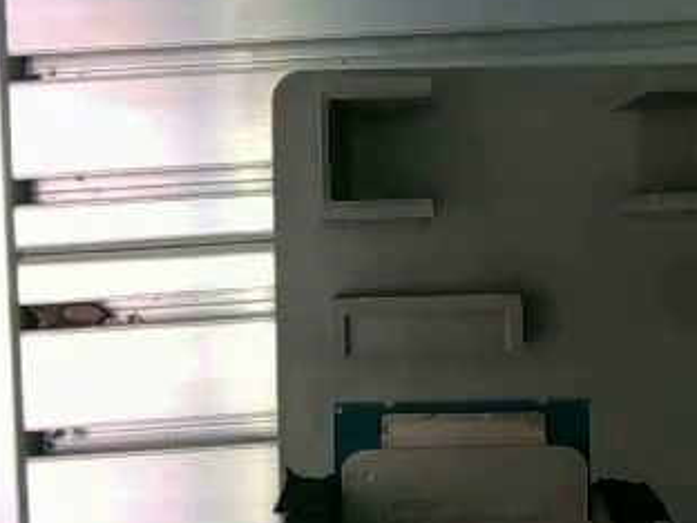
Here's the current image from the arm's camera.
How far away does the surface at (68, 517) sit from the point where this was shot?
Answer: approx. 29.4 centimetres
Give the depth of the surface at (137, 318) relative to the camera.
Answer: approx. 29.2 centimetres
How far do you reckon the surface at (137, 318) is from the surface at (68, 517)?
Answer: approx. 6.6 centimetres
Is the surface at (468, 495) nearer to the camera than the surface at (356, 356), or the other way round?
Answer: the surface at (468, 495)
